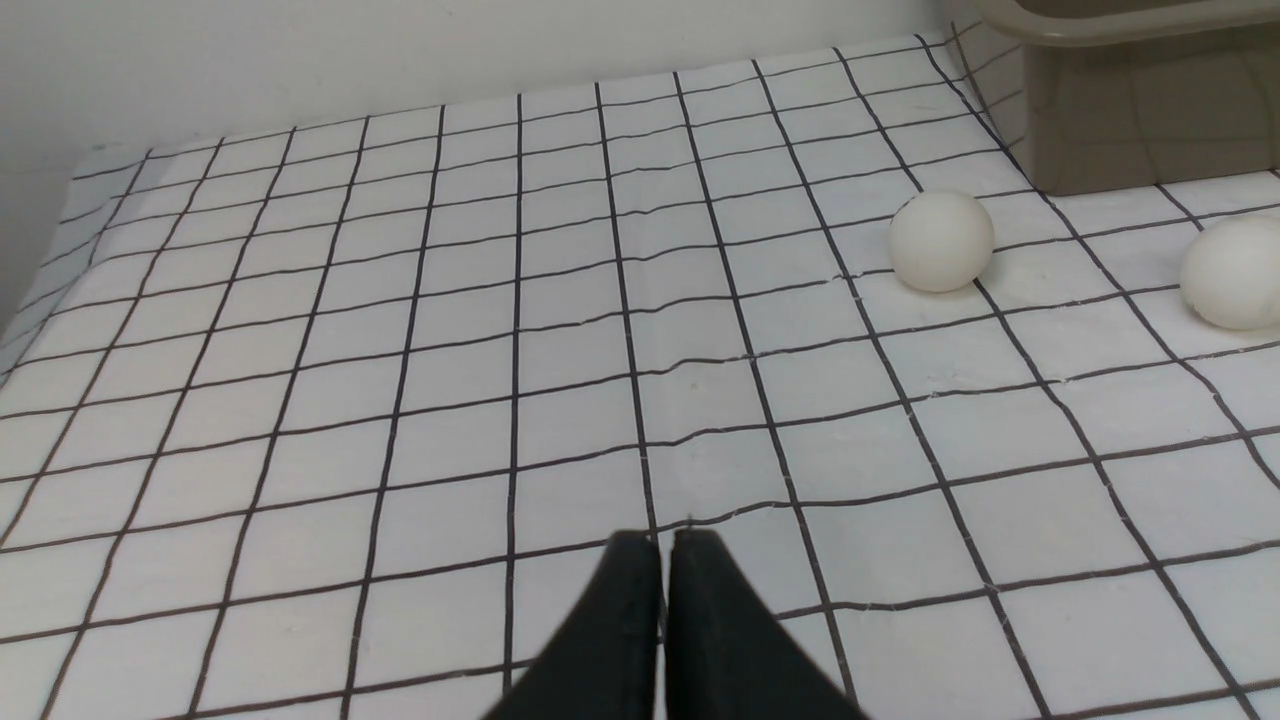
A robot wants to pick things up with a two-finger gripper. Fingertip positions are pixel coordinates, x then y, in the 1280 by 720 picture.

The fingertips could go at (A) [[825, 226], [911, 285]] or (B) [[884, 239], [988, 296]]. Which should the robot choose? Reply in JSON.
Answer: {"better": "B", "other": "finger_hits_object"}

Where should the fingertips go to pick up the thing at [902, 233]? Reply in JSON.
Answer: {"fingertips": [[862, 255], [1014, 273]]}

